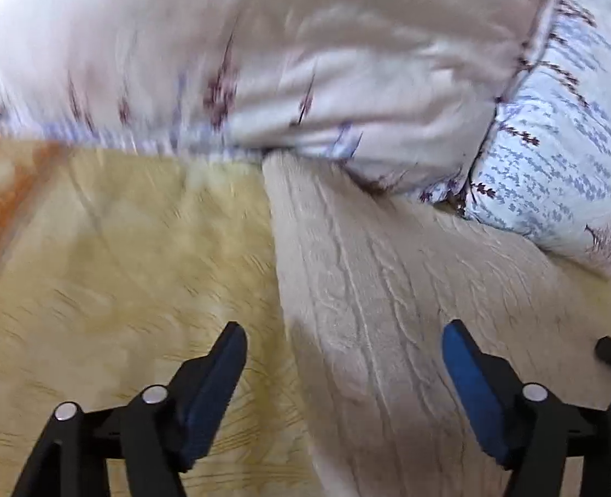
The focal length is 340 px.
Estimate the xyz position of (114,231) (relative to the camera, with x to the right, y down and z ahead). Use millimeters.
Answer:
(-114, -9, 175)

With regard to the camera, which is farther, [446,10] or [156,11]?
[446,10]

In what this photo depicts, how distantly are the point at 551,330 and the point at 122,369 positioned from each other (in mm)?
242

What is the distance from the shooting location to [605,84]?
0.209m

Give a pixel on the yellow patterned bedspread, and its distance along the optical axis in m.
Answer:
(102,269), 0.158 m

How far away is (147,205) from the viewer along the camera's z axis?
0.195m

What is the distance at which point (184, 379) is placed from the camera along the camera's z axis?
0.083 metres

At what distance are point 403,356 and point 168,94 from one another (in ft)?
0.623

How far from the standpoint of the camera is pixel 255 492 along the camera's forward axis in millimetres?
116

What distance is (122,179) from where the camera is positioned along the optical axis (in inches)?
7.86

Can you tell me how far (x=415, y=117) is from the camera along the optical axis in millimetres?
217

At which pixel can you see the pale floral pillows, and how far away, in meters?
(293, 50), 0.181 meters

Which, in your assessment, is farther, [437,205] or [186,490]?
[437,205]

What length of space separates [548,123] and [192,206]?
30.7cm

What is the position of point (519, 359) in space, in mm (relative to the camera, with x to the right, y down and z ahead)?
(108, 59, 140)

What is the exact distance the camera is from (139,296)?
0.516 ft

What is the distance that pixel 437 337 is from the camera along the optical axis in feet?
0.430

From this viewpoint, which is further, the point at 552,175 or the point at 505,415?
the point at 552,175

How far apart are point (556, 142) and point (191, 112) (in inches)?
12.22
